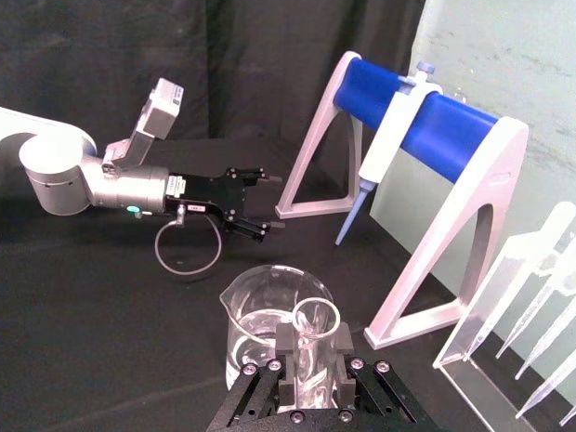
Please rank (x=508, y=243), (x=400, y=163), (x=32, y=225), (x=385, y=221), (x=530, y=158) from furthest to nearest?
(x=385, y=221)
(x=400, y=163)
(x=530, y=158)
(x=32, y=225)
(x=508, y=243)

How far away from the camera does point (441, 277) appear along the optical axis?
3.062ft

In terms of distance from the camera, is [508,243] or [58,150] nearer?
[508,243]

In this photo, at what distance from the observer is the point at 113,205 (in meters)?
0.43

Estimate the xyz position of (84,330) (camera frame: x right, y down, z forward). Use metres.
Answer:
(-0.225, 0.126, 0.399)

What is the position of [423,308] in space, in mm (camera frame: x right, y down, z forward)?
(188, 130, 510)

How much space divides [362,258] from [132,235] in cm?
35.6

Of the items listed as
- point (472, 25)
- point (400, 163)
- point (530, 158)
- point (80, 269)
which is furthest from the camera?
point (400, 163)

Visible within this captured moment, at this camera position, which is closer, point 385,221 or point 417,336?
point 417,336

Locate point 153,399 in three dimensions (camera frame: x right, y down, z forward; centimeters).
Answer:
(-12.9, 17.7, 34.8)

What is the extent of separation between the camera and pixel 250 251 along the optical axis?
21.84 inches

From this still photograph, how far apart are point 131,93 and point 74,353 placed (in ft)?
1.85

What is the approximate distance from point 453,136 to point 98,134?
0.72 meters

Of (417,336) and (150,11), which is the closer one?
(417,336)

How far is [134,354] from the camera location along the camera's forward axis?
38.4 centimetres

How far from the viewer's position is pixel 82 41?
26.53 inches

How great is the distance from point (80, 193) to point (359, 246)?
0.41 metres

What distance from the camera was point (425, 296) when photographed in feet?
1.73

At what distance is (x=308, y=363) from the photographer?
0.14 meters

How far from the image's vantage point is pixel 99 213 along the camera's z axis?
0.57 metres

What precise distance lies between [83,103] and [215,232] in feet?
1.40

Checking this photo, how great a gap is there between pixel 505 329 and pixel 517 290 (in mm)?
507

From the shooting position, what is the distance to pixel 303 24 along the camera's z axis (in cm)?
80.9
